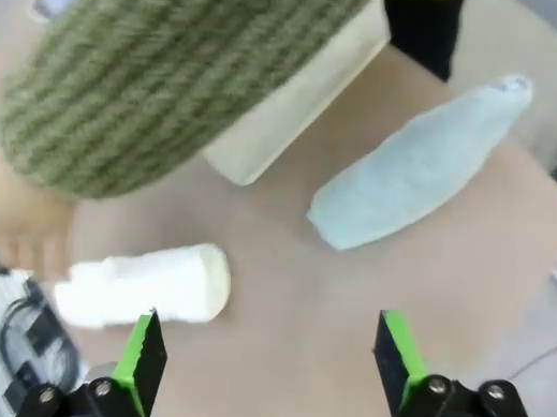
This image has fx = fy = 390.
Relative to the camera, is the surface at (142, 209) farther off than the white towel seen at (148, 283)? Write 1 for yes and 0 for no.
1
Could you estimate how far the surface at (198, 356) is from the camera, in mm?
It's about 442 millimeters away.
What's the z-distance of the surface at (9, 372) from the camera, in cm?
Looks like 66.1 centimeters.
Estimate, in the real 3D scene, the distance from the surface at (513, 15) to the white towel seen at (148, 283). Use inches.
approx 68.6 inches
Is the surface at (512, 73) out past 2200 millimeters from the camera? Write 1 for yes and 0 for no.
0
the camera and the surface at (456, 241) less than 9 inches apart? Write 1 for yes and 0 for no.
0
